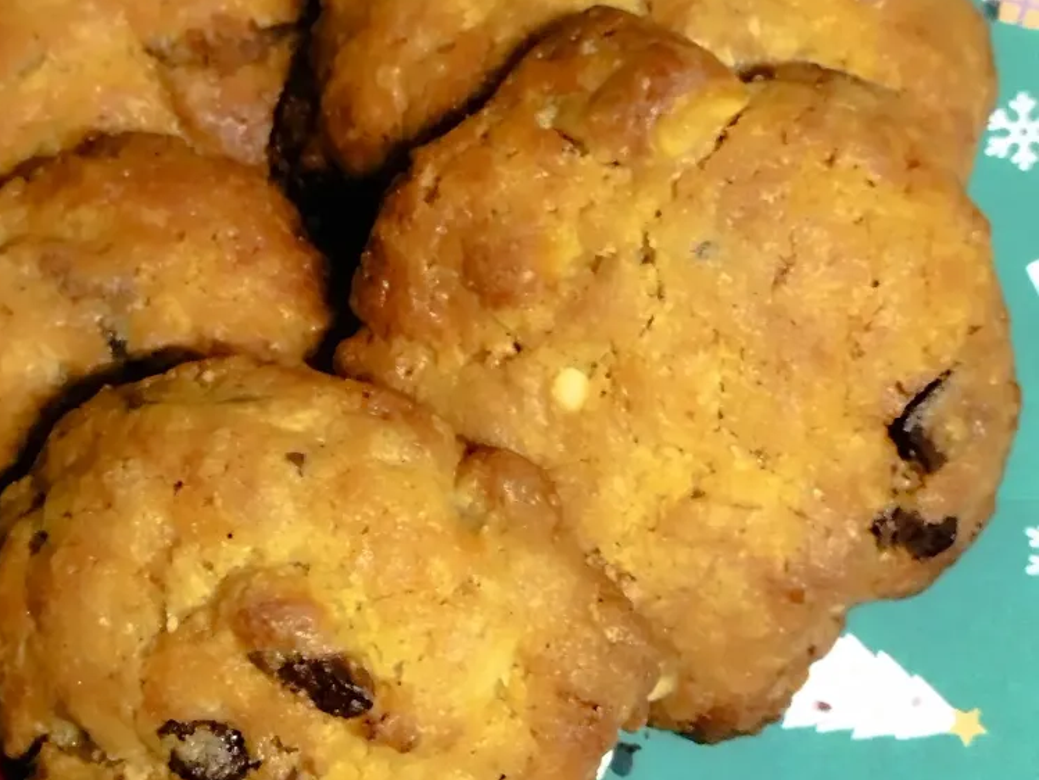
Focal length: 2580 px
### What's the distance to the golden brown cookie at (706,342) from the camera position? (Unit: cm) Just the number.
25.8

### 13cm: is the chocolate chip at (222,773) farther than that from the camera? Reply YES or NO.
YES.

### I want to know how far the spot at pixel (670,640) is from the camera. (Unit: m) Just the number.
0.264

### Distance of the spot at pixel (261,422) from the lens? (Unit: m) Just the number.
0.250

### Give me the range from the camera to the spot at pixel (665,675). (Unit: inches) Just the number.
10.5

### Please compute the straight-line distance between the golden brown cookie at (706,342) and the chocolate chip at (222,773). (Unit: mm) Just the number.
64

